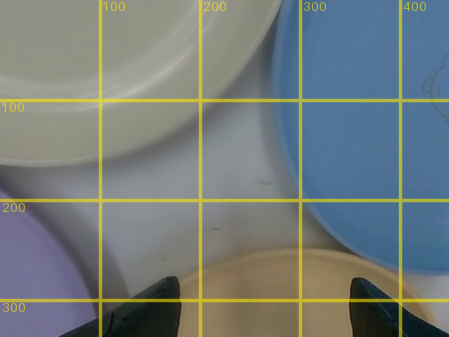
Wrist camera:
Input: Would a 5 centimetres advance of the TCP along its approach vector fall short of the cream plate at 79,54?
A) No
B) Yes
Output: B
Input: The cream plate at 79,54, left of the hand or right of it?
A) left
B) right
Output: A
